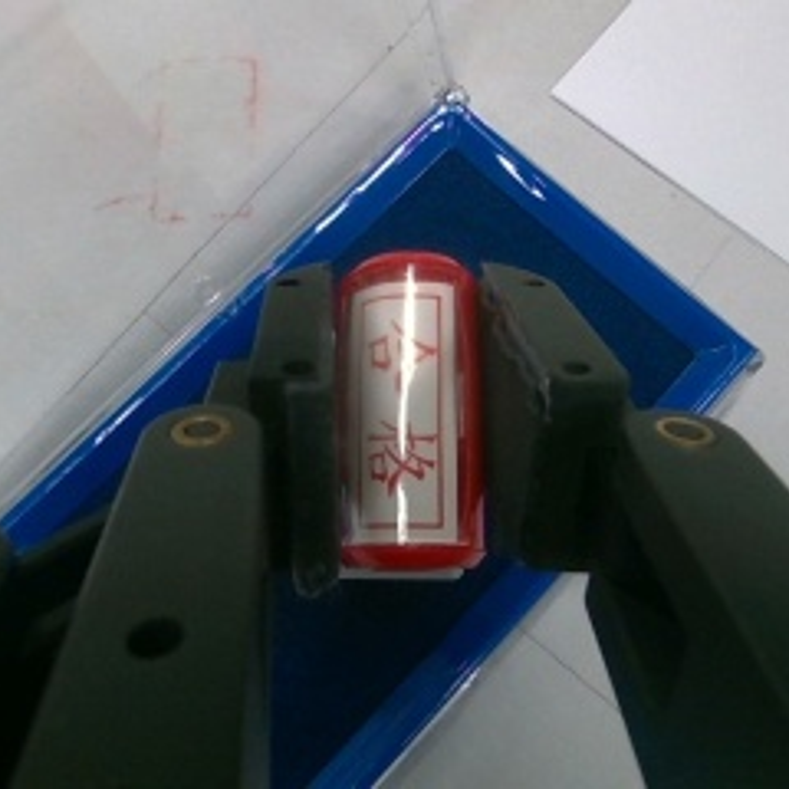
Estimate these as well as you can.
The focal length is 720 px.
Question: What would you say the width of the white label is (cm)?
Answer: Something like 1.5 centimeters.

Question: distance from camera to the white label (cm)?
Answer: Maybe 10.3 centimeters.

